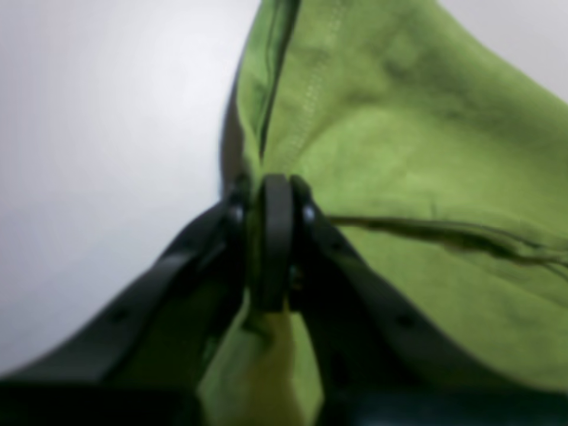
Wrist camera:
Find the depth of the green fabric at (408, 177). [centimeters] Digits only.
15.4

If I'm looking through this camera, how far away is pixel (470, 240), in centimeters? Digits only.
16.4

Find the distance between pixel (390, 85) and the camera. [centimeters] Digits only.
15.2

farther from camera: pixel (288, 255) or pixel (513, 80)?
pixel (513, 80)

I want to know how far pixel (239, 200) is from the camera. [centimeters] Digits only.
10.3

Work out how far pixel (131, 223) is from the green fabric at (408, 177). [centimeters] Digits only.
12.2

I'd like the distance from the camera to pixel (131, 223). [centimeters] Digits only.
11.6

Tell me how far into the scene pixel (48, 194) sits, measured from the camera. [centimeters] Digits only.
10.6

